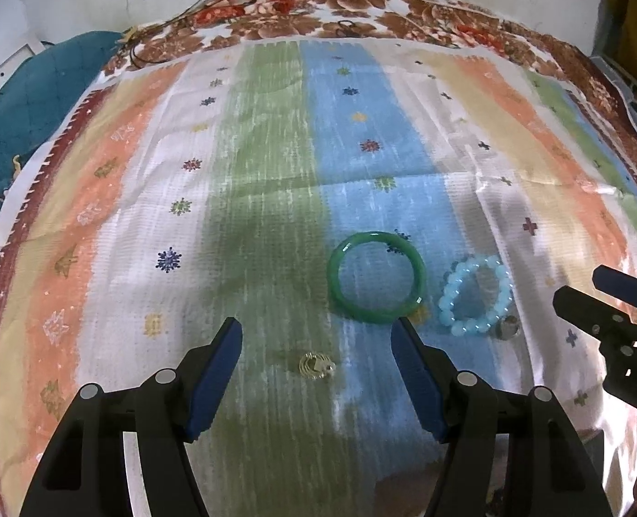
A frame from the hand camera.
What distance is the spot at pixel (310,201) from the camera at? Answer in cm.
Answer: about 23.9 cm
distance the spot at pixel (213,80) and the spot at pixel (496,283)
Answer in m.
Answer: about 0.450 m
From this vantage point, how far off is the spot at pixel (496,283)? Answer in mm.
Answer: about 196 mm
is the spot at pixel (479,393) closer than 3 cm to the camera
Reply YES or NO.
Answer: NO
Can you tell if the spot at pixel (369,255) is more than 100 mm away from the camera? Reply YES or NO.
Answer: YES
